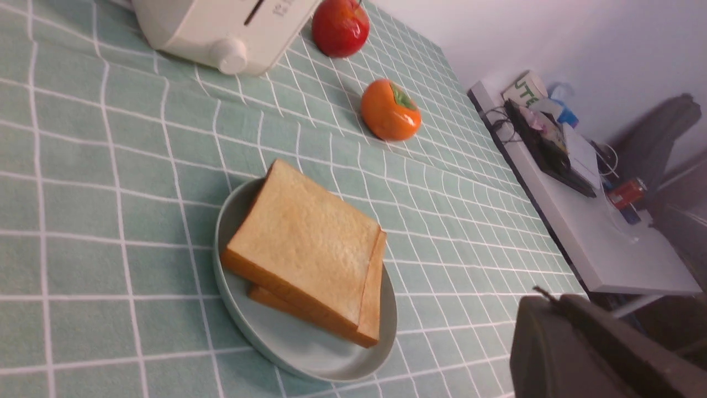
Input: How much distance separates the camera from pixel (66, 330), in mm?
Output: Estimated at 276 millimeters.
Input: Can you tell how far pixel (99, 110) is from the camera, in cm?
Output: Roughly 37.6 centimeters from the viewpoint.
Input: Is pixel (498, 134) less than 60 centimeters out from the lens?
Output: no
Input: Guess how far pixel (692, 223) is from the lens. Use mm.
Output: About 1707 millimeters from the camera.
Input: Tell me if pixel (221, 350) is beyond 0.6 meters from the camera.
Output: no
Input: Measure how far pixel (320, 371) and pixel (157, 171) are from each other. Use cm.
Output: The distance is about 19.6 centimeters.
